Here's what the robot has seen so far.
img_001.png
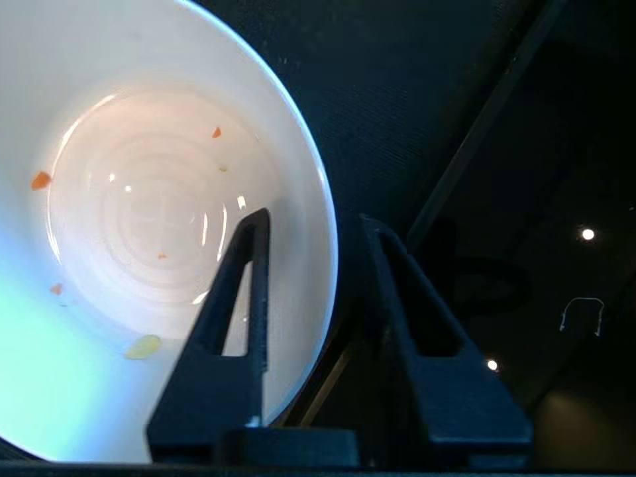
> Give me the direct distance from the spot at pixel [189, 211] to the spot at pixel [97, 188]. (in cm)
around 4 centimetres
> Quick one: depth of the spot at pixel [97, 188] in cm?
around 16 centimetres
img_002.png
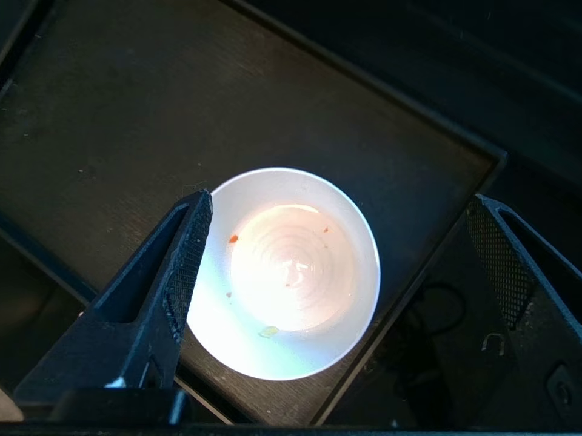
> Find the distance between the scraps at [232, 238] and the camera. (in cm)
around 27 centimetres
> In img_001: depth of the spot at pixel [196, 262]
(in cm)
around 16 centimetres
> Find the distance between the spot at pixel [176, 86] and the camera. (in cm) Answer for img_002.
around 30 centimetres
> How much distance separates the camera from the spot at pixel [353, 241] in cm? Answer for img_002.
around 24 centimetres
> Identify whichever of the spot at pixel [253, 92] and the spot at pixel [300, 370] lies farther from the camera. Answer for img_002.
the spot at pixel [253, 92]
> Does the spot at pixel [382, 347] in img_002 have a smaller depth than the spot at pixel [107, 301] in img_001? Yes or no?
no
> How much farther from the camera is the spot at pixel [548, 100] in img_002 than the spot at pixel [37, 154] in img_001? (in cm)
10 centimetres
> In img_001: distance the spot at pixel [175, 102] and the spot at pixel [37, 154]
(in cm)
around 5 centimetres
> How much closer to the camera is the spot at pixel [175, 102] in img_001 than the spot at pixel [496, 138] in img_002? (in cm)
11 centimetres
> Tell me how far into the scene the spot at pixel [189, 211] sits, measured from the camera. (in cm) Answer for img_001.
around 16 centimetres
